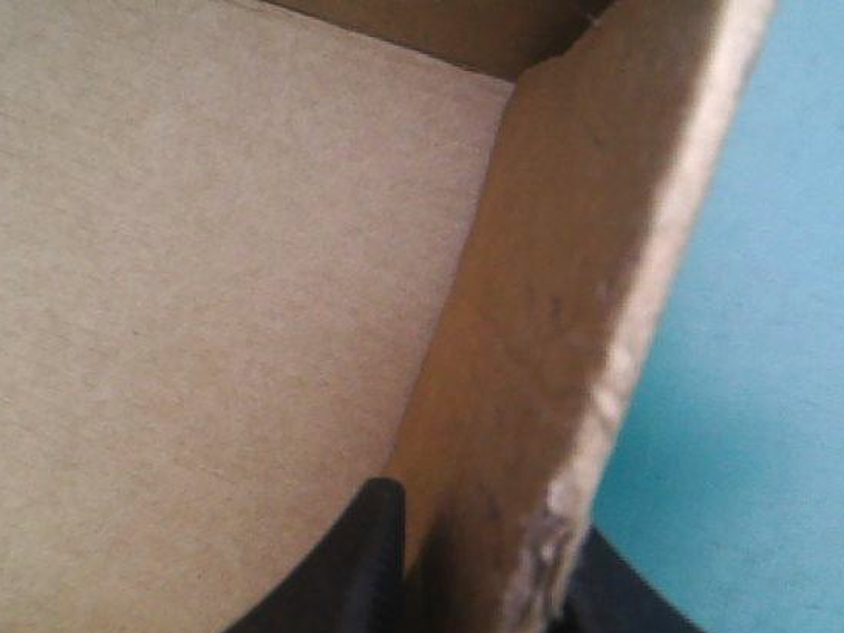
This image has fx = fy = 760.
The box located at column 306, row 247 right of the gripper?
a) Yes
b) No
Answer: b) No
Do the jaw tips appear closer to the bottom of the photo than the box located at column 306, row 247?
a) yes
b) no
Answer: a) yes
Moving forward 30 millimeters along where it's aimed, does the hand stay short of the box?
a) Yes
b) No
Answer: a) Yes
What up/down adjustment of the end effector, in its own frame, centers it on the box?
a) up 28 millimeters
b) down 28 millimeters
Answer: a) up 28 millimeters
